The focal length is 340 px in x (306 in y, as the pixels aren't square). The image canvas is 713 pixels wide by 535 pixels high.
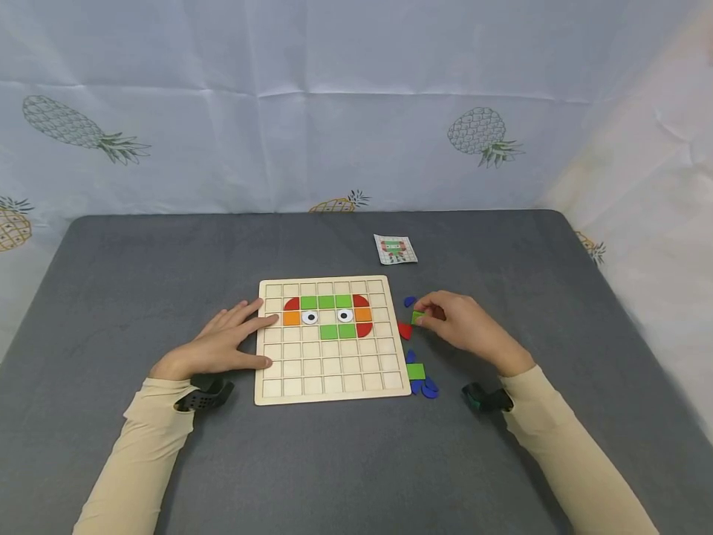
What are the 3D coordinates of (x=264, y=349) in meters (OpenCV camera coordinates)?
(-0.141, 0.139, 0.513)

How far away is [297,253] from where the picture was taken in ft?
2.059

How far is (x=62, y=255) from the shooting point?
0.569m

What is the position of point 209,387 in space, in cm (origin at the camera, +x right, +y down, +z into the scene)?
(-19.1, 17.3, 43.1)

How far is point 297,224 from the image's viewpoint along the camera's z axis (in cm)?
67.1

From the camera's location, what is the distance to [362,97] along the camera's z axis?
1.634 feet

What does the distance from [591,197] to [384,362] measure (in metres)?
0.543

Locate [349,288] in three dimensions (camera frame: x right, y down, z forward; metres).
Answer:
(-0.014, 0.041, 0.594)

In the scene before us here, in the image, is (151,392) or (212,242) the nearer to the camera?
(151,392)

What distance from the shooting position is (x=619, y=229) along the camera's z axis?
0.644m

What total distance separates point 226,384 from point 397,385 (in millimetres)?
240

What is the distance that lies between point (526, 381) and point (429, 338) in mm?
168

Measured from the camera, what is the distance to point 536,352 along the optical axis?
571 mm

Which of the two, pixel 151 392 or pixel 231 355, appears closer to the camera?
pixel 151 392

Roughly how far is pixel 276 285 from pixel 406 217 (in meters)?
0.316

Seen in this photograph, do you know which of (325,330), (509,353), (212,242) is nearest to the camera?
(509,353)

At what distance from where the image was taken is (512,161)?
0.641m

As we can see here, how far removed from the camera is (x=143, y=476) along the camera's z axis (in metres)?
0.354

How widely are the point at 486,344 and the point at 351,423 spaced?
21.7cm

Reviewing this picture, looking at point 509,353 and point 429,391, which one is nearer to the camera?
point 509,353

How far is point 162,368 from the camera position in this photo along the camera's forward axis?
1.278 ft

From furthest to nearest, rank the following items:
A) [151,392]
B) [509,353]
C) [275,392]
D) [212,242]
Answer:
[212,242] → [275,392] → [509,353] → [151,392]

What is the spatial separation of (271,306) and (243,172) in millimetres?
258
